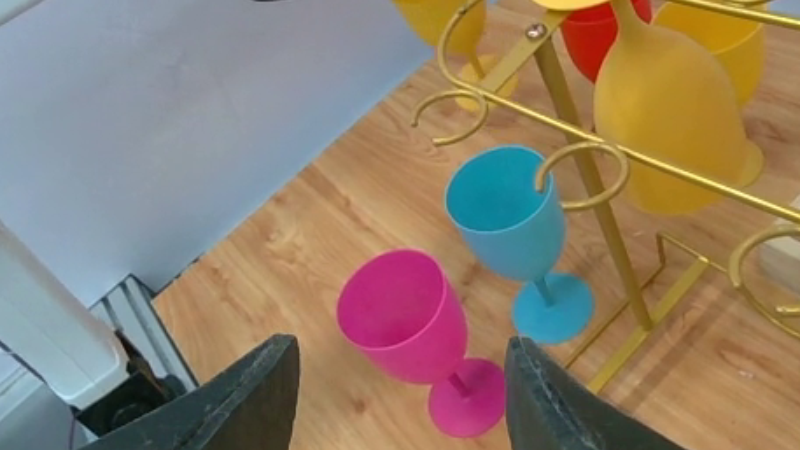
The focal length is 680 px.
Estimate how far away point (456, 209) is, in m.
0.516
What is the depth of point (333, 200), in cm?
82.4
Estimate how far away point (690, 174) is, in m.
0.234
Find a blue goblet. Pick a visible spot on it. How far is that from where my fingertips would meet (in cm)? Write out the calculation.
Where the fingertips would meet: at (399, 355), depth ≈ 14.9 cm
Blue goblet: at (482, 189), depth ≈ 53.7 cm
Ahead = object depth − fingertip depth = 53.7 − 14.9 = 38.8 cm
Right of the fingertips ≈ 4.8 cm
Down from the fingertips ≈ -7.9 cm
Total distance = √(ahead² + right² + down²) = √(38.8² + 4.8² + (-7.9)²) = 39.9 cm
